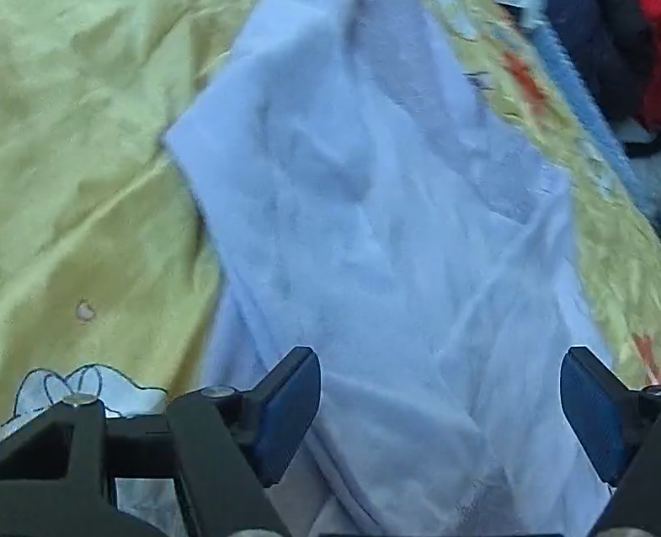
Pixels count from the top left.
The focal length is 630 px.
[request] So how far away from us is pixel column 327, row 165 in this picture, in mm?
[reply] approximately 270 mm
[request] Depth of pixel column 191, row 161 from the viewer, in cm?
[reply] approximately 19.7 cm
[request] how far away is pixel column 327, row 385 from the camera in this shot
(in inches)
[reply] approximately 8.4 in
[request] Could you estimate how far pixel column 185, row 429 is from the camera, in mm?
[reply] approximately 92 mm
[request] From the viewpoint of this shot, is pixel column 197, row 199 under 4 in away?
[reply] no
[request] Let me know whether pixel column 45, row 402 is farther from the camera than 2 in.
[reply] yes
